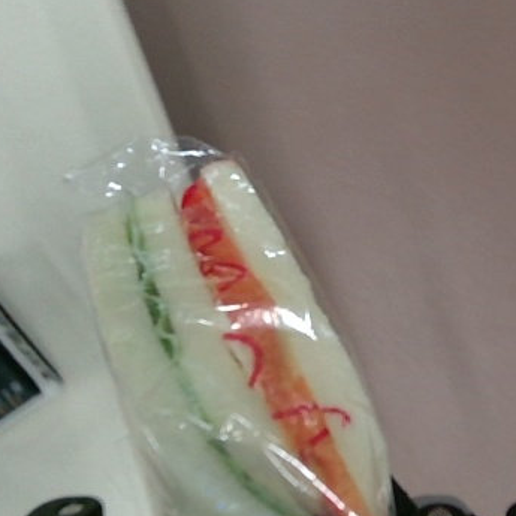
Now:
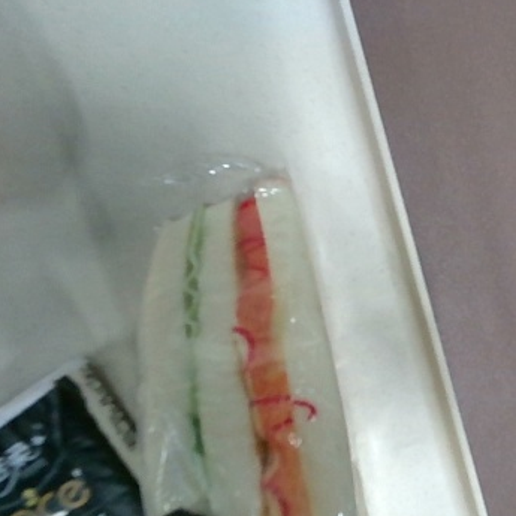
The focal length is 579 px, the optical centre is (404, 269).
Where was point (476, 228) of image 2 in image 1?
[245, 164]
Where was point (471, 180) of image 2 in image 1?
[238, 131]
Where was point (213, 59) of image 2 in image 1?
[45, 65]
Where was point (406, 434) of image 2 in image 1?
hidden
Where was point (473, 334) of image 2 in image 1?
hidden
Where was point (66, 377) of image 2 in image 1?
out of view
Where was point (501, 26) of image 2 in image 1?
[249, 23]
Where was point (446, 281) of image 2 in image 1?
hidden
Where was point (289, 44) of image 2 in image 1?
[97, 50]
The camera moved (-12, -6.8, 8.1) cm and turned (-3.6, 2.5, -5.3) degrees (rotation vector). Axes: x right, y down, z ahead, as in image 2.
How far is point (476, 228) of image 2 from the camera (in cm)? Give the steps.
Match in image 1: (245, 164)
Lens distortion: small
Corrected for the turn = (245, 164) rotated by (3.6, -2.5, 5.3) degrees = (227, 108)
Parallax in x = 227 - 476 = -249 px
Pixels from centre = 227 - 404 = -177 px
Depth = (focal length * move right - pixels from centre * move ahead) / parallax = (579 * (-12) - (-177) * 8.1) / (-249) = (-6948 - (-1433.7)) / (-249) = -5514.3 / (-249) = 22.1 cm
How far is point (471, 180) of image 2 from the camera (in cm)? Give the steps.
Match in image 1: (238, 131)
Lens distortion: small
Corrected for the turn = (238, 131) rotated by (3.6, -2.5, 5.3) degrees = (223, 73)
Parallax in x = 223 - 471 = -248 px
Pixels from centre = 223 - 404 = -181 px
Depth = (focal length * move right - pixels from centre * move ahead) / parallax = (579 * (-12) - (-181) * 8.1) / (-248) = (-6948 - (-1466.1)) / (-248) = -5481.9 / (-248) = 22.1 cm
